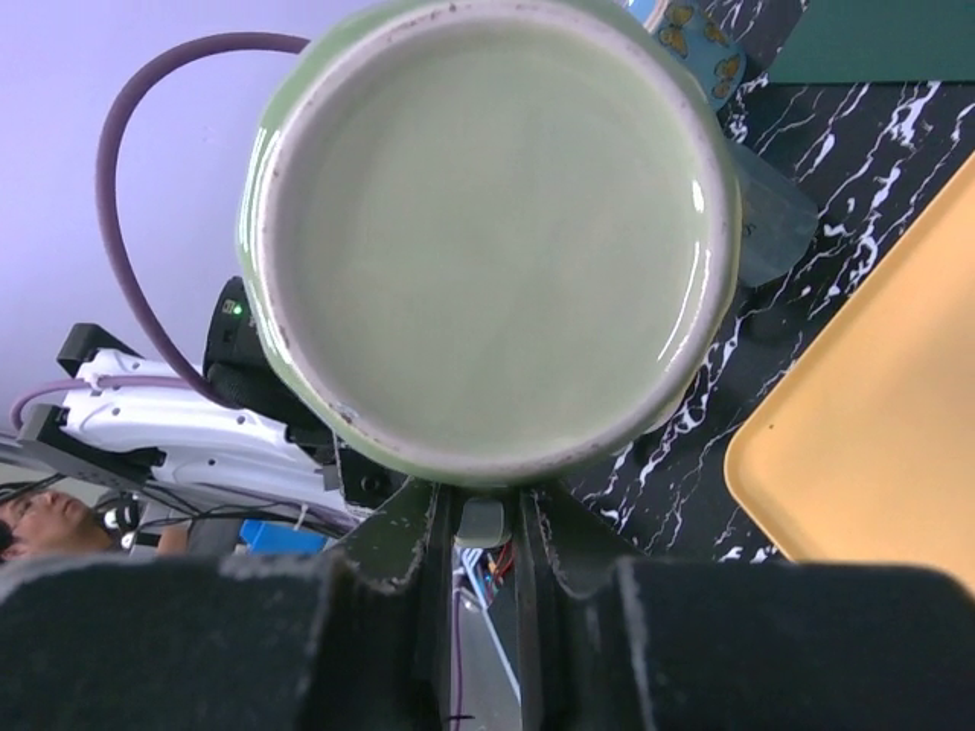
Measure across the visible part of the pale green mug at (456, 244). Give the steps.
True size ≈ 7.8 cm
Edge pixels: (239, 244), (739, 244)
Apparent size = 739 − 239 = 500 px
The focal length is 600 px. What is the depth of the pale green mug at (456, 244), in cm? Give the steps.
Distance = focal length × true size / apparent size = 600 × 7.8 / 500 = 9.4 cm
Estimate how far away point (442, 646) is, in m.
0.082
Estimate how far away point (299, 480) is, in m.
0.487
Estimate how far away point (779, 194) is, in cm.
41.7
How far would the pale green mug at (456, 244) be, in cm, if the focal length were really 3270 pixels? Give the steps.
Distance = focal length × true size / apparent size = 3270 × 7.8 / 500 = 51.0 cm
